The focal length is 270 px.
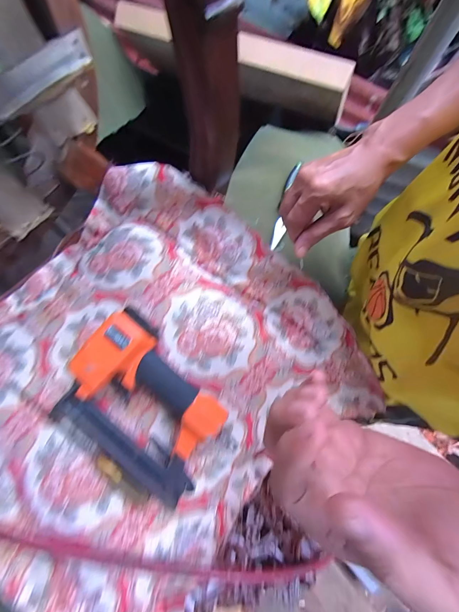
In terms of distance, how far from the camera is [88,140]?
470mm

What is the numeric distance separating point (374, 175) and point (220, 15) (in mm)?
200

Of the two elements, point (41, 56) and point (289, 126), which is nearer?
point (41, 56)

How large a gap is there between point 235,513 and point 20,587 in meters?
0.266

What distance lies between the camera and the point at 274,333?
0.402 m

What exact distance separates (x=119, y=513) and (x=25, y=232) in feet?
1.524

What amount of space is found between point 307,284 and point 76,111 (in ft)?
1.484

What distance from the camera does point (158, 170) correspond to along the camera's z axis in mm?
416

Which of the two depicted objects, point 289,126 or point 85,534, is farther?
point 289,126

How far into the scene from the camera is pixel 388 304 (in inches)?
11.16

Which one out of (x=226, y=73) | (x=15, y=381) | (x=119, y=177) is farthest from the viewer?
(x=119, y=177)

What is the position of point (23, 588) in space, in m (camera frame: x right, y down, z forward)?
(-0.241, 0.330, 0.321)

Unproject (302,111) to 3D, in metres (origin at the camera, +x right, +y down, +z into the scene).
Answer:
(0.194, -0.517, 0.732)

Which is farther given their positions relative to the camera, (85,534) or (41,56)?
(41,56)

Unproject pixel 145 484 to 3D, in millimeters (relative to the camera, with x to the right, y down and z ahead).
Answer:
(-101, 215, 330)

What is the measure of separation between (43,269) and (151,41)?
61.1 centimetres

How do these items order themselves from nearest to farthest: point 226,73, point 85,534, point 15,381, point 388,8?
point 226,73 → point 85,534 → point 15,381 → point 388,8

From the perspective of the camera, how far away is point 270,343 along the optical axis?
0.393 metres

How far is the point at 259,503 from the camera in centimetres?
42.9

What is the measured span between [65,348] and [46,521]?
8.08 inches

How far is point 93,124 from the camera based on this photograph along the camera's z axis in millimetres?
462

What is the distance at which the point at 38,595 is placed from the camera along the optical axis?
319 mm

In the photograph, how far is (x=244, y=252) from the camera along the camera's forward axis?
42.6cm
